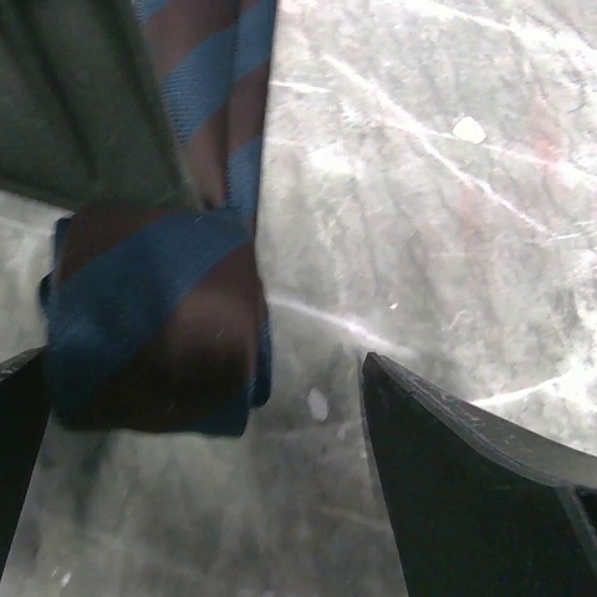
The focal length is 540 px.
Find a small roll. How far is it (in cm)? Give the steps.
Position in the image: (151, 291)
Edges: (151, 431), (161, 210)
Apparent span = sqrt((161 - 151)^2 + (431 - 210)^2) = 221 px
Actual span ≈ 4.9 cm
Depth = focal length * actual span / apparent span = 540 * 4.9 / 221 = 12.0 cm
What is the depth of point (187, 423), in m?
0.12
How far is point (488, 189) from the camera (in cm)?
17.4
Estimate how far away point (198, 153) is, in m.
0.17
